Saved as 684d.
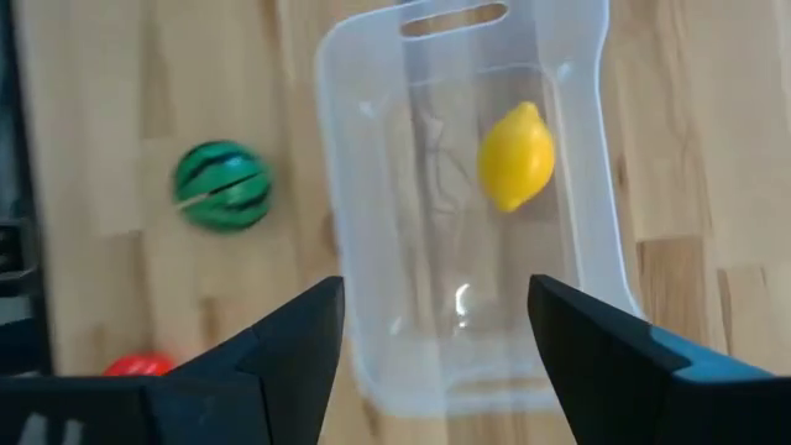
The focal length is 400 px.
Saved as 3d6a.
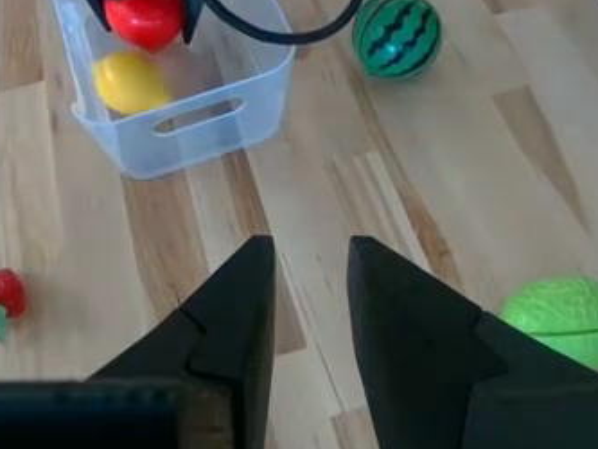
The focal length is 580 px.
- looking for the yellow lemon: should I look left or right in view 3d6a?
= left
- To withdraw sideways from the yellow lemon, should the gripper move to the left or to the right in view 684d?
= left
